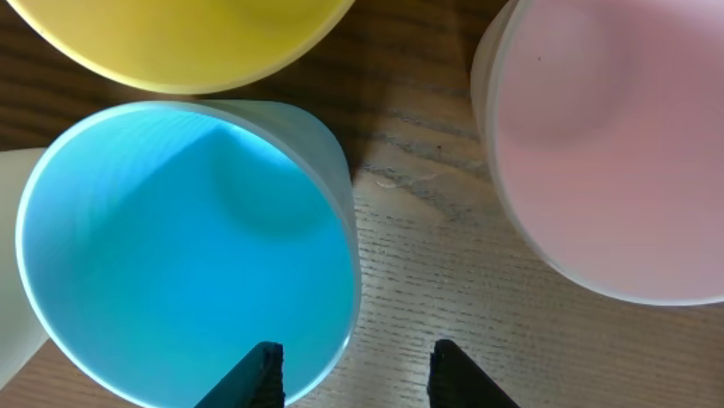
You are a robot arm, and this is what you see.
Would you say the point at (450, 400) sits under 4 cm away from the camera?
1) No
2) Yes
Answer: 1) No
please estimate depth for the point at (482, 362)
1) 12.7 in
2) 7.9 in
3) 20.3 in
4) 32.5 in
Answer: 2) 7.9 in
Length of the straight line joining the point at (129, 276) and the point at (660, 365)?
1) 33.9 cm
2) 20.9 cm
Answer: 2) 20.9 cm
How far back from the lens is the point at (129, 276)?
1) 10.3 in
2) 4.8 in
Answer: 2) 4.8 in
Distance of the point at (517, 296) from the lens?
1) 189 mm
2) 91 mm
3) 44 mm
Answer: 1) 189 mm
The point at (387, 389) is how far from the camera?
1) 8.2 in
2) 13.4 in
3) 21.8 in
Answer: 1) 8.2 in
